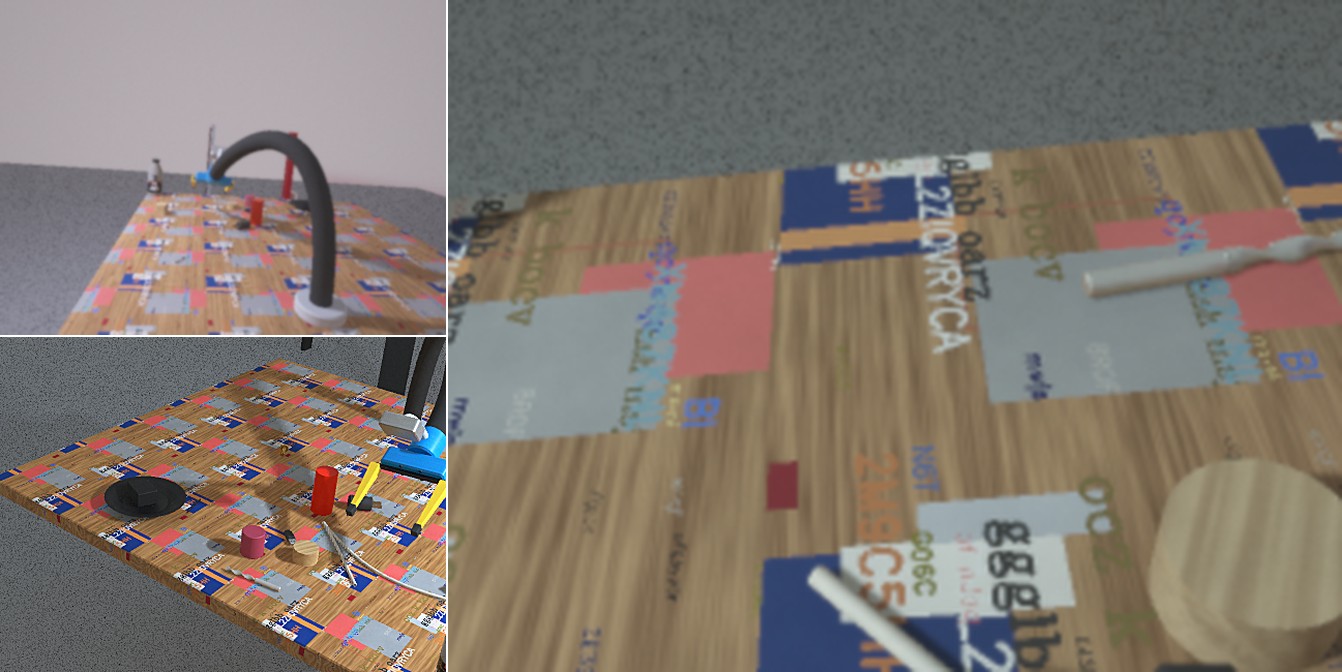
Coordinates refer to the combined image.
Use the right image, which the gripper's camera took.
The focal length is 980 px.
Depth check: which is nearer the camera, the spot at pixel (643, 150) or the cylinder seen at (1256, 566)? the cylinder seen at (1256, 566)
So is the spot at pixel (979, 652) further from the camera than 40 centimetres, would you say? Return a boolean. false
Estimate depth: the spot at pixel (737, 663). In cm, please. 22.1 centimetres
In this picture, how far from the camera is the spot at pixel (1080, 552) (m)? 0.235 metres
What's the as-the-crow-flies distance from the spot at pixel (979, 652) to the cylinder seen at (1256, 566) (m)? 0.063 metres
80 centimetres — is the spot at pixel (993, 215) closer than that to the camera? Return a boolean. true
